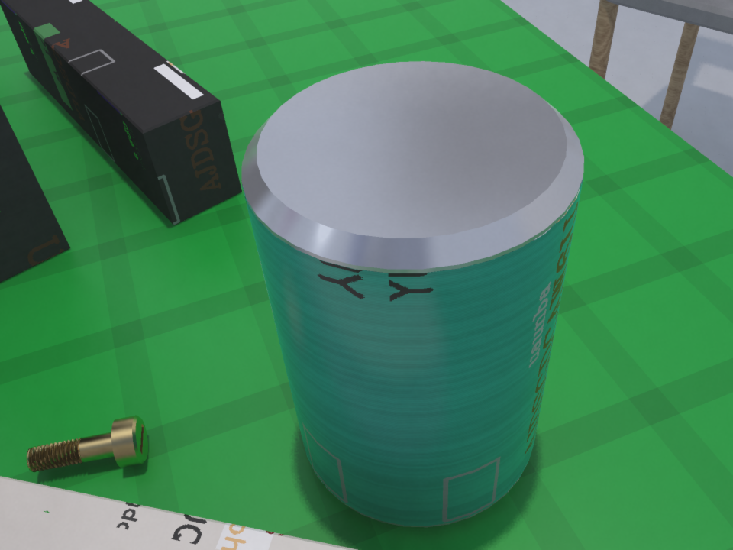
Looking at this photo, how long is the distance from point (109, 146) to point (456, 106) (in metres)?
0.230

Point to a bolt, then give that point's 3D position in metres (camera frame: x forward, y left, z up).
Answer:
[95, 448], at (0.217, 0.084, -0.053)

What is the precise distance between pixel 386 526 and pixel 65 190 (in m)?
0.227

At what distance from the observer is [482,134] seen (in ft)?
0.491

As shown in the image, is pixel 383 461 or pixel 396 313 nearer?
pixel 396 313

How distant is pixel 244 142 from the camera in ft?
1.155

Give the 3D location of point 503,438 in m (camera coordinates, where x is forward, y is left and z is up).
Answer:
(0.178, -0.035, -0.041)

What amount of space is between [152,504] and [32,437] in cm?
5.3

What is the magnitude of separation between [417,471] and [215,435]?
3.21 inches

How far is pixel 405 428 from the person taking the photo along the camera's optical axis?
6.46 inches

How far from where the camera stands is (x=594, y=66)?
1.097 metres

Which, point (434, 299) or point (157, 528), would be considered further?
point (157, 528)

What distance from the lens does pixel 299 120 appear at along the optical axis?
158 millimetres

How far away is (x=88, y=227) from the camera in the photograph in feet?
1.023

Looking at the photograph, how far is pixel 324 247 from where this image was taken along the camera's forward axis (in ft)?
0.431

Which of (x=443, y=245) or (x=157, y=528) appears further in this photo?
(x=157, y=528)

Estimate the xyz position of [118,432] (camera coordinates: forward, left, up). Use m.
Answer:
(0.215, 0.076, -0.048)

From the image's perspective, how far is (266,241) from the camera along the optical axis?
0.473 ft
